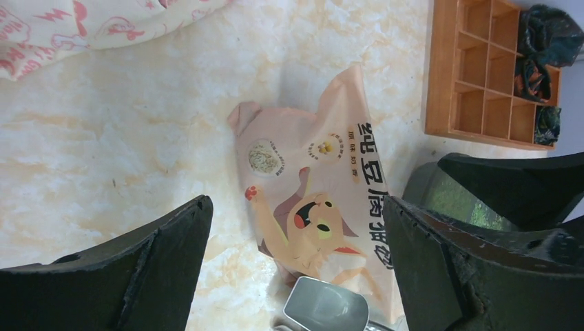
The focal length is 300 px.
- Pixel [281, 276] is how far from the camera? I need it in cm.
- 42.1 centimetres
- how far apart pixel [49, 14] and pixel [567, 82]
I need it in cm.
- 104.1 centimetres
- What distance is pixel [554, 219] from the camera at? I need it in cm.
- 20.5 centimetres
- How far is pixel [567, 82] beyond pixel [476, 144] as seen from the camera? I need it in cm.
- 15.9 centimetres
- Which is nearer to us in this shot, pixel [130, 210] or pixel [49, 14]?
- Pixel [49, 14]
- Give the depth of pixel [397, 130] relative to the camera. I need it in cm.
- 50.5 centimetres
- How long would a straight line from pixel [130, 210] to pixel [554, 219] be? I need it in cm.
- 39.2 centimetres
